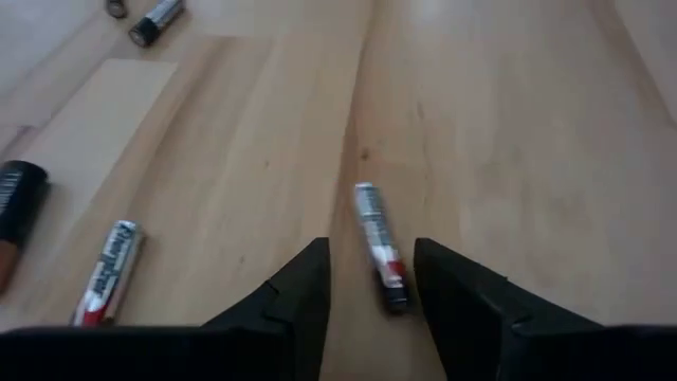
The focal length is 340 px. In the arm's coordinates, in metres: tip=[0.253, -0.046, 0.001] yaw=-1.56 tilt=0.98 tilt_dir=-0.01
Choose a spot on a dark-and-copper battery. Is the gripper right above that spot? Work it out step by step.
Dark-and-copper battery: pixel (24, 185)
Going straight down, the gripper lands at: (371, 258)
Gap right in the picture ≈ -0.126 m
Gap up in the picture ≈ 0.026 m
Picture right, in the arm's axes = (cos(yaw), sin(yaw)) = (cos(-1.56), sin(-1.56)) = (0.011, -1.000)
Picture up, in the arm's axes = (-sin(yaw), cos(yaw)) = (1.000, 0.011)
Move = gap right × picture right + gap up × picture up = -0.126 × (0.011, -1.000) + 0.026 × (1.000, 0.011) = (0.025, 0.126) m
Goal = tip + move = (0.253, -0.046) + (0.025, 0.126) = (0.278, 0.080) m
Length of the move = √(0.025² + 0.126²) = 0.128 m
Lined up (within 0.02 m)? 0.128 ≥ 0.02, so no
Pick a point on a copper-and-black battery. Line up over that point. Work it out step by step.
Copper-and-black battery: pixel (146, 31)
Going straight down, the gripper lands at: (371, 258)
Gap right in the picture ≈ -0.115 m
Gap up in the picture ≈ 0.129 m
Picture right, in the arm's axes = (cos(yaw), sin(yaw)) = (cos(-1.56), sin(-1.56)) = (0.011, -1.000)
Picture up, in the arm's axes = (-sin(yaw), cos(yaw)) = (1.000, 0.011)
Move = gap right × picture right + gap up × picture up = -0.115 × (0.011, -1.000) + 0.129 × (1.000, 0.011) = (0.128, 0.116) m
Goal = tip + move = (0.253, -0.046) + (0.128, 0.116) = (0.381, 0.070) m
Length of the move = √(0.128² + 0.116²) = 0.173 m
Lined up to begin with (within 0.02 m)? 0.173 ≥ 0.02, so no
